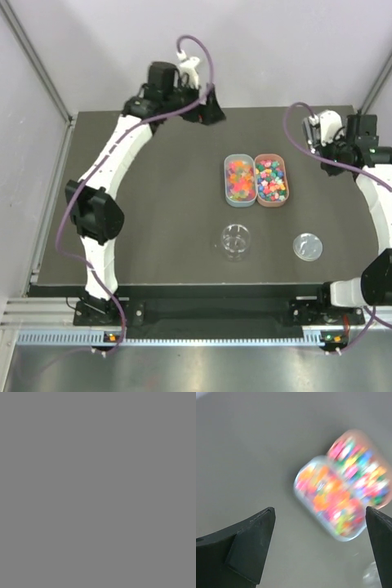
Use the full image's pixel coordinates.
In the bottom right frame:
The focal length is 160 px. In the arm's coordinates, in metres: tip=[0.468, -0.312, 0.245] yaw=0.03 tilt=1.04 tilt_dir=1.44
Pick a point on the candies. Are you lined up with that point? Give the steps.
Candies: at (329, 499)
Spot straight below the gripper: (294, 513)
Offset right in the picture ≈ 0.079 m
Offset up in the picture ≈ 0.031 m
Picture right, in the arm's axes = (cos(yaw), sin(yaw)) = (cos(0.03), sin(0.03)) = (1.000, 0.030)
Picture up, in the arm's axes = (-sin(yaw), cos(yaw)) = (-0.030, 1.000)
Move = offset right * picture right + offset up * picture up = 0.079 * (1.000, 0.030) + 0.031 * (-0.030, 1.000) = (0.078, 0.033) m
New position = tip + move = (0.468, -0.312) + (0.078, 0.033) = (0.546, -0.279) m
Length of the move = sqrt(0.078^2 + 0.033^2) = 0.085 m
Lined up (within 0.02 m)? 0.085 >= 0.02, so no
